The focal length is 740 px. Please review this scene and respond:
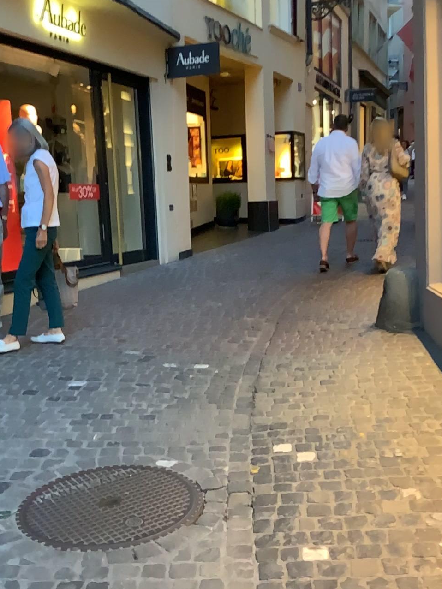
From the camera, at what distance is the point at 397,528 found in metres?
2.63

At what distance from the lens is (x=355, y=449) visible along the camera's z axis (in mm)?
3362

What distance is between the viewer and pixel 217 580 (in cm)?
239

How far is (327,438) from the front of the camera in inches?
138

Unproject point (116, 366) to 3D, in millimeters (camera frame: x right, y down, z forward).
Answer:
(-673, 466, 4768)

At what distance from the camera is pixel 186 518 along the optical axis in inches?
111

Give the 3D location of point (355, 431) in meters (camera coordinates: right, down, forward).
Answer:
(0.66, 0.67, 3.57)

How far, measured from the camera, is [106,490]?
3067 millimetres

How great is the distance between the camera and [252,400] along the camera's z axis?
412 cm

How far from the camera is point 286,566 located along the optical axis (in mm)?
2444

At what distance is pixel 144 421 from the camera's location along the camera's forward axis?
3.85 m
